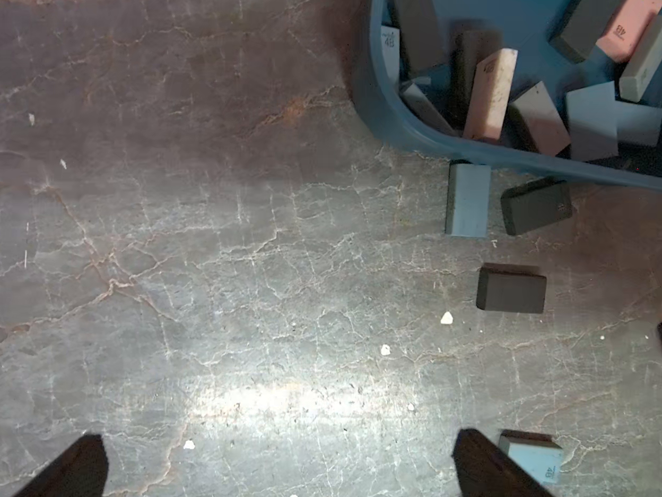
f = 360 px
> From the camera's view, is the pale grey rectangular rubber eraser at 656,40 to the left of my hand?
No
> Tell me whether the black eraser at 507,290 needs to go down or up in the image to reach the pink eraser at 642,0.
Up
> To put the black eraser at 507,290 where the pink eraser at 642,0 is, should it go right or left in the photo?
Right
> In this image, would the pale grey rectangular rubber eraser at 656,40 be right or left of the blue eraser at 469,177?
Right
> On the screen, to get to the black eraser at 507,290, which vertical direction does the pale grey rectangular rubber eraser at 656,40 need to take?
Down
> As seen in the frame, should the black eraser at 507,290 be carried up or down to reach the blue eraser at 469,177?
Up
